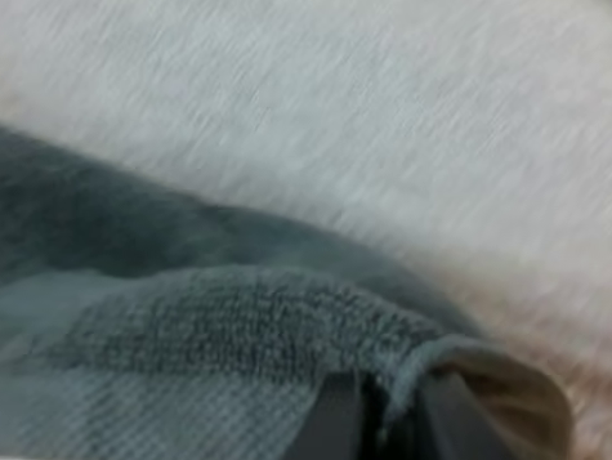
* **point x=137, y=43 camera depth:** 52.4 centimetres
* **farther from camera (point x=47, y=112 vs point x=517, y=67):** Point x=47, y=112
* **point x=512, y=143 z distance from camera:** 43.0 centimetres
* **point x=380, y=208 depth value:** 44.0 centimetres
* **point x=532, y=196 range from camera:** 41.7 centimetres
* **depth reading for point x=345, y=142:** 45.9 centimetres
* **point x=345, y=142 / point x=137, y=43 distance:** 16.4 centimetres
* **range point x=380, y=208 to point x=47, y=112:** 23.6 centimetres
